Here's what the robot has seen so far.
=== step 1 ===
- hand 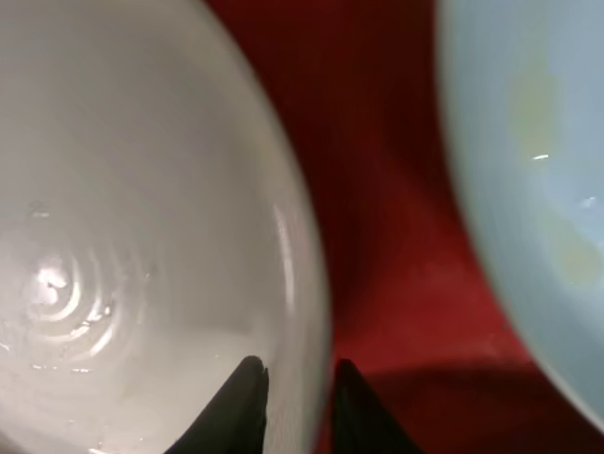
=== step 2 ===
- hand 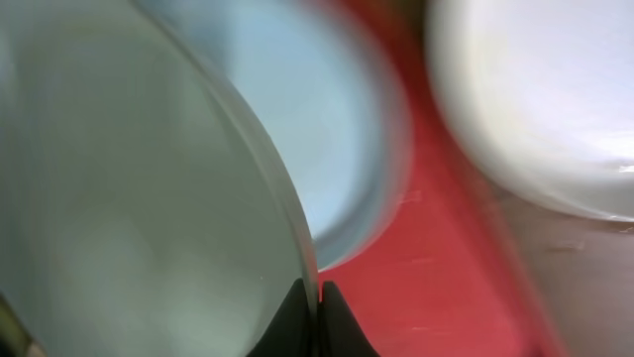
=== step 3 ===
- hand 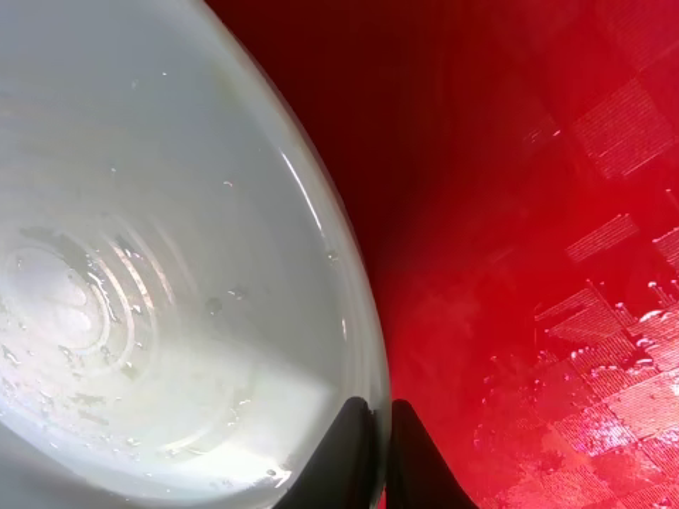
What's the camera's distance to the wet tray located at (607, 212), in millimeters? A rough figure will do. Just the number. 77
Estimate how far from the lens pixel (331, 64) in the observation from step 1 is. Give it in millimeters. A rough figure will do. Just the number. 92
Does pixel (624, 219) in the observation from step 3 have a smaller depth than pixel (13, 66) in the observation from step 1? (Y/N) Y
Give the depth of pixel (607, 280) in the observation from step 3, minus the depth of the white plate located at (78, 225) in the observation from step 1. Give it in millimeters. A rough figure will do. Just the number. -35
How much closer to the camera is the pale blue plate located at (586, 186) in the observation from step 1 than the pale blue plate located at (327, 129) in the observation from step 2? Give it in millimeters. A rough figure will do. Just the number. 114
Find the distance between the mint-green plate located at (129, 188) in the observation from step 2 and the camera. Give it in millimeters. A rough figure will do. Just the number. 111
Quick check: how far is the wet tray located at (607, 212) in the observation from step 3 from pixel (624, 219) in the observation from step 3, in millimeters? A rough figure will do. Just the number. 3
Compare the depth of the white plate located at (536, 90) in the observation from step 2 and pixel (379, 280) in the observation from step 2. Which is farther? pixel (379, 280) in the observation from step 2
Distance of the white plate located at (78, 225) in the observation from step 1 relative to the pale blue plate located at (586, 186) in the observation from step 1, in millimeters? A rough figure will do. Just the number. 124
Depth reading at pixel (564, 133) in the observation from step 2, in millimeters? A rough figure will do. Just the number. 160
